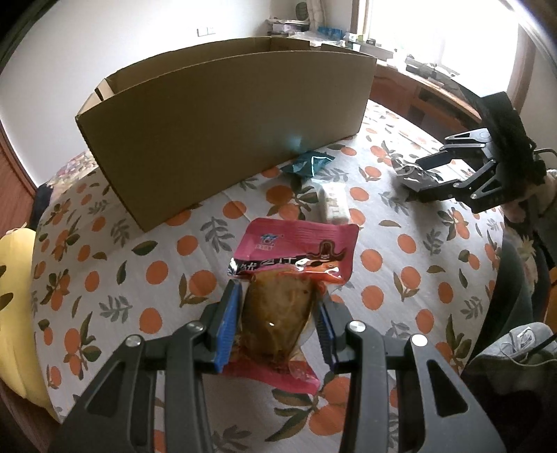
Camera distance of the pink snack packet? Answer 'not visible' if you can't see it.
3.8 in.
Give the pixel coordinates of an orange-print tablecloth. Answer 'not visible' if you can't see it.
417,279
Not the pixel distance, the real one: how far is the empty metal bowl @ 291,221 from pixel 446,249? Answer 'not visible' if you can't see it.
not visible
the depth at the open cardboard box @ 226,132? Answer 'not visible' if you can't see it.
5.9 in.
